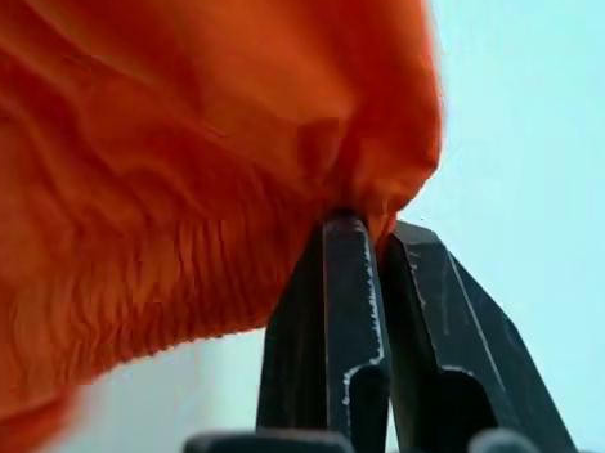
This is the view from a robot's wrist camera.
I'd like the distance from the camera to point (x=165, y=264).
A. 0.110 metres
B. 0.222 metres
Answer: A
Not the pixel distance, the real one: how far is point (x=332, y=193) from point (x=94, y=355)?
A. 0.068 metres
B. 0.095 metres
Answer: A
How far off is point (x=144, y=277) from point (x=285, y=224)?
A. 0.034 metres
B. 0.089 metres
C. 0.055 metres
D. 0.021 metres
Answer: A
